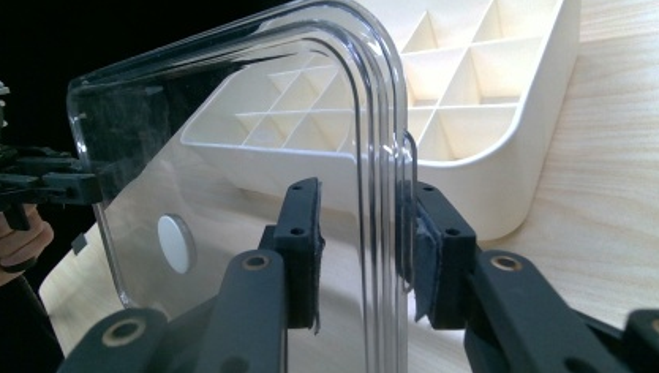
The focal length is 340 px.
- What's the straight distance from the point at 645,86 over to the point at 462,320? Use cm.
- Approximately 22.6 centimetres
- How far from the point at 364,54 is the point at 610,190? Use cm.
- Approximately 17.3 centimetres
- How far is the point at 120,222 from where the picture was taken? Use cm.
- Approximately 27.2 centimetres
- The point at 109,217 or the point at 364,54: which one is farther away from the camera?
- The point at 109,217
